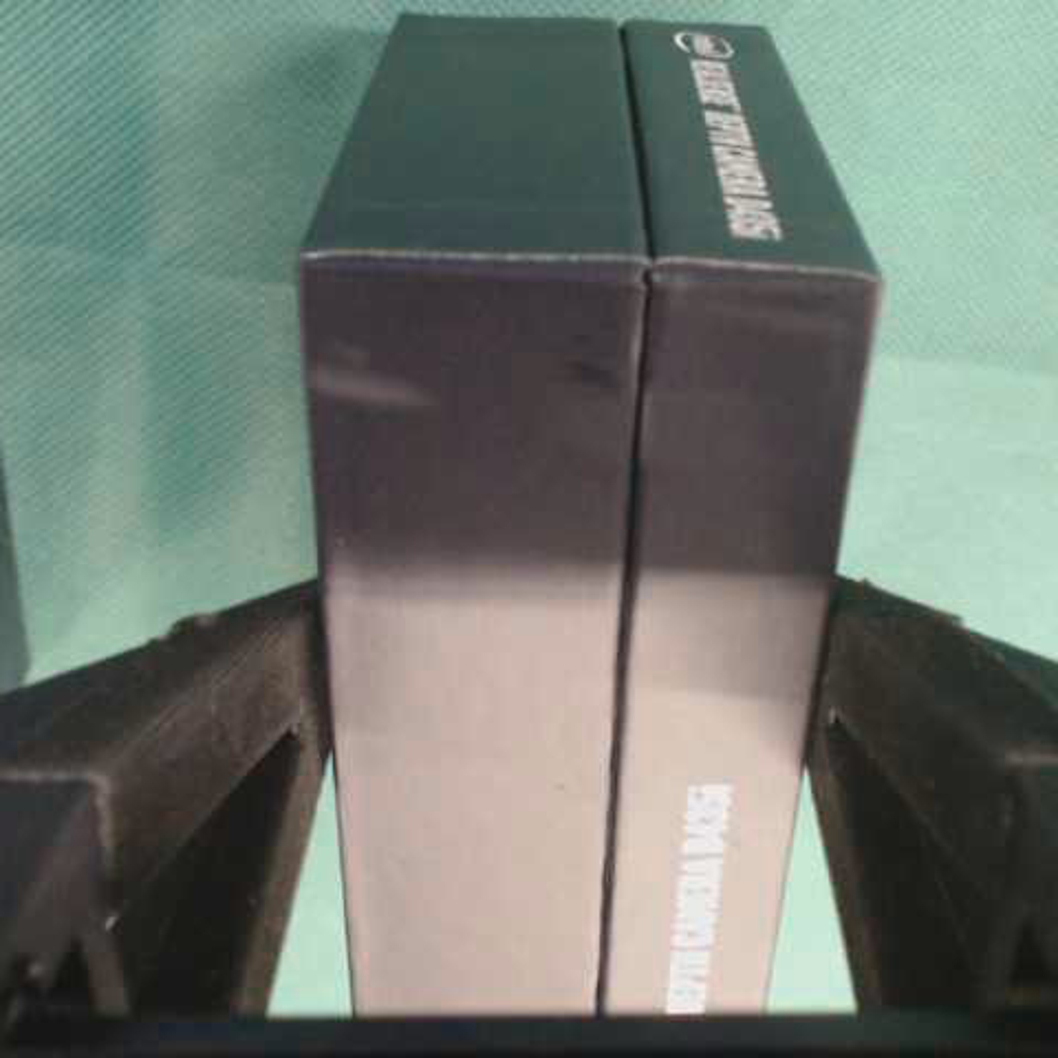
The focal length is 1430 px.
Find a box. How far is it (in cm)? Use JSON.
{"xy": [477, 252], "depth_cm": 12.6}
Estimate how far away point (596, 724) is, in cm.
15.1
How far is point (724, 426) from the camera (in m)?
0.135
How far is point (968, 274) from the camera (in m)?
0.241
